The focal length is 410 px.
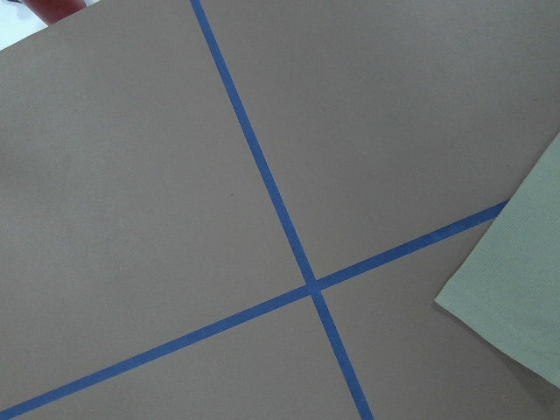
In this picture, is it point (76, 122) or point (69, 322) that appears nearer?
point (69, 322)

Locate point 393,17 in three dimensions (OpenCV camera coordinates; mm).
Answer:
(115, -198, 413)

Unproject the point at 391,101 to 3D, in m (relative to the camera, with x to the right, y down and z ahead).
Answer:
(0.108, -0.108, 0.397)

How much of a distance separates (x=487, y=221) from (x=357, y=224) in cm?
11.4

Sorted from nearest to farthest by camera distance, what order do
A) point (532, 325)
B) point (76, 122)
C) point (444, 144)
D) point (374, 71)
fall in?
point (532, 325) < point (444, 144) < point (374, 71) < point (76, 122)

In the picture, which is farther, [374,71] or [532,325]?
[374,71]

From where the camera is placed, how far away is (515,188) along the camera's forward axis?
0.363 meters

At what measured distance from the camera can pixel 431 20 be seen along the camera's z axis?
40.6cm

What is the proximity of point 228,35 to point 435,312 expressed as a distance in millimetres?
348

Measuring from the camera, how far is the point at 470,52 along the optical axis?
394 mm

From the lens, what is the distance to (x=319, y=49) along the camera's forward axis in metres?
0.419

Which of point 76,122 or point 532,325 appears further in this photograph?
point 76,122

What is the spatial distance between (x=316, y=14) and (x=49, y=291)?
0.397m

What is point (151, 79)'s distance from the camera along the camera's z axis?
0.443m

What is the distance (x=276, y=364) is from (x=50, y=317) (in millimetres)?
233

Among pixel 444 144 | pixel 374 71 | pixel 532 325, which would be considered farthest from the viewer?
pixel 374 71

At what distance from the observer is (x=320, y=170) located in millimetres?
394

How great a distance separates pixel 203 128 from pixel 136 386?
0.850 ft

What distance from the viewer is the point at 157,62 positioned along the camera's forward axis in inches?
17.55

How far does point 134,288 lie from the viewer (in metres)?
0.399

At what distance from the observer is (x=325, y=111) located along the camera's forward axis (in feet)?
1.329

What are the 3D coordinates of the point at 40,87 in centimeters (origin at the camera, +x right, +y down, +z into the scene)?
(-27.4, -14.3, 46.3)

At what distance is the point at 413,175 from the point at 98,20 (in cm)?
39.3
